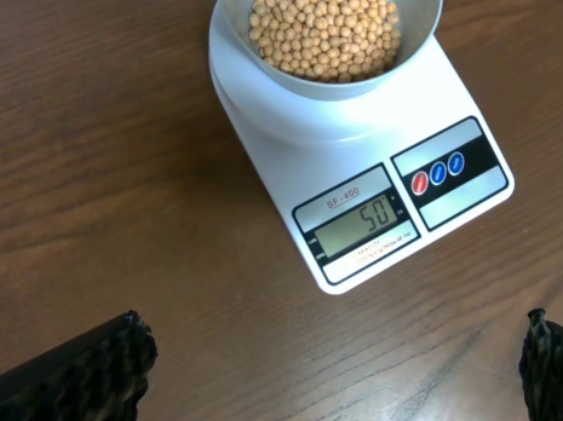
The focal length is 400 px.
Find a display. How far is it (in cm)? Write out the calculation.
Pixel: (368, 220)
Edge pixels: (320, 243), (391, 208)
Size in the image = √((391 − 320)² + (243 − 208)²) = 79 px
Real size ≈ 5.1 cm
Depth = focal length × real size / size in the image = 400 × 5.1 / 79 = 25.8 cm
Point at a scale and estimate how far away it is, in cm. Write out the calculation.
Pixel: (381, 167)
Edge pixels: (254, 163), (447, 60)
Size in the image = √((447 − 254)² + (163 − 60)²) = 219 px
Real size ≈ 15.0 cm
Depth = focal length × real size / size in the image = 400 × 15.0 / 219 = 27.4 cm
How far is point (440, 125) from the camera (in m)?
0.265
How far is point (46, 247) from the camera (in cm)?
25.0
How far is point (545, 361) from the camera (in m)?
0.088
